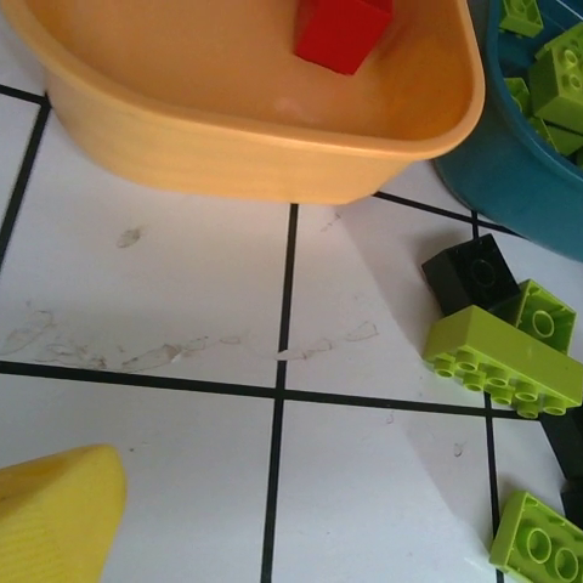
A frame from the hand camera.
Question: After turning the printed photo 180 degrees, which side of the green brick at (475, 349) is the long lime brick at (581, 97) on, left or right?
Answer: left

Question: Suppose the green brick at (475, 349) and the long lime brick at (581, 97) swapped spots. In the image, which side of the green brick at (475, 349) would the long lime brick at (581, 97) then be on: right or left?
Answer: left

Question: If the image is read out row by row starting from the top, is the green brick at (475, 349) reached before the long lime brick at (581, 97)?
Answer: no

